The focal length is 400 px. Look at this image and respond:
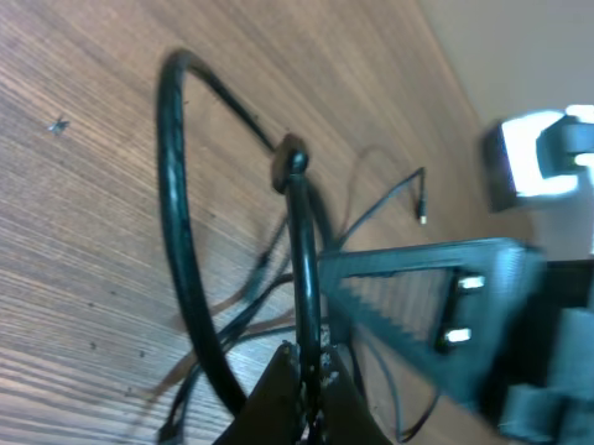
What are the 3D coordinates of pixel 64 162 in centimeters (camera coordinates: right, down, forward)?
(-13.9, -3.6, 24.3)

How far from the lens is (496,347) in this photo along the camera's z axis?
14.4 centimetres

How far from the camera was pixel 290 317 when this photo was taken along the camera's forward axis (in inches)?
14.77

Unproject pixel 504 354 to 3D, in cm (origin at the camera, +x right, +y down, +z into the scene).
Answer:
(7.6, 4.8, 14.4)

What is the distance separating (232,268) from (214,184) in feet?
0.228

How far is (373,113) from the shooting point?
44.8cm

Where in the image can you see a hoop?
(177, 223)

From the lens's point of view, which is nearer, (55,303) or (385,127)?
(55,303)

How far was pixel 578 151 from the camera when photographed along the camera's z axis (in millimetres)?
161

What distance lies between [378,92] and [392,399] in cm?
37.9

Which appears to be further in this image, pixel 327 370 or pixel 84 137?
pixel 84 137

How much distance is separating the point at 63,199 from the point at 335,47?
0.944ft

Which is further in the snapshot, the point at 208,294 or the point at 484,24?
the point at 484,24

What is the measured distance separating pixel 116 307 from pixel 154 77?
157 mm

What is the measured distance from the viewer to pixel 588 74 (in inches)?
19.50

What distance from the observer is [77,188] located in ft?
0.815

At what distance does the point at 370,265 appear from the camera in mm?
166

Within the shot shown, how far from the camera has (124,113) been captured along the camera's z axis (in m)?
0.265
